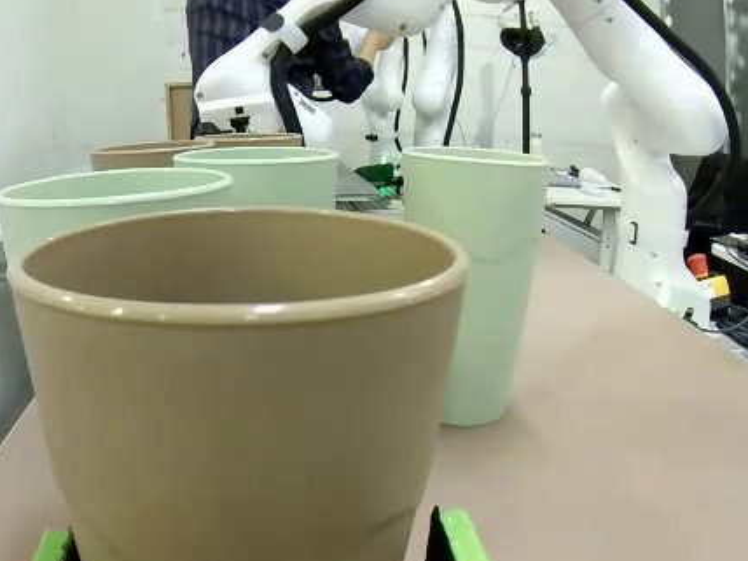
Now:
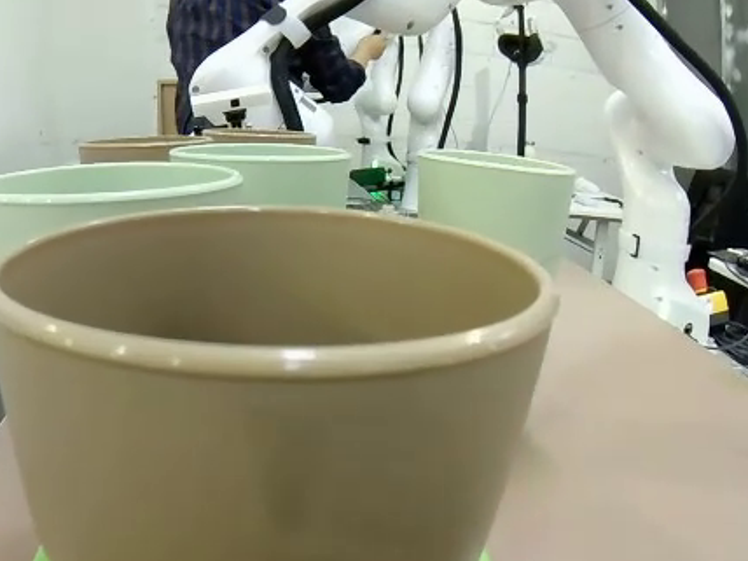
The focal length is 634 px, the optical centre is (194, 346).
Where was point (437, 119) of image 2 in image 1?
[442, 114]
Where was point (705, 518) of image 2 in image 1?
[688, 484]
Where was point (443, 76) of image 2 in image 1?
[446, 71]
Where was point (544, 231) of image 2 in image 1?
[520, 221]
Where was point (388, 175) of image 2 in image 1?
[396, 171]
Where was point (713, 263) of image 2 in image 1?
[715, 248]
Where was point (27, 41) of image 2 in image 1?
[35, 47]
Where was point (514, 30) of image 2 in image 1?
[516, 24]
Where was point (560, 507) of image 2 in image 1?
[546, 474]
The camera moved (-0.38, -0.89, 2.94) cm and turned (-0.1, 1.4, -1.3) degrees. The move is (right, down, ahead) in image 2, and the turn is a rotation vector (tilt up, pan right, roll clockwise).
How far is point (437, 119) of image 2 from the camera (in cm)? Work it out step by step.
Match in image 1: (442, 114)
Lens distortion: too large to triangulate
Depth ≈ 178.4 cm
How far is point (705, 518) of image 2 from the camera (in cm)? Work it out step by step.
Match in image 1: (688, 484)
Lens distortion: too large to triangulate
Depth ≈ 25.2 cm
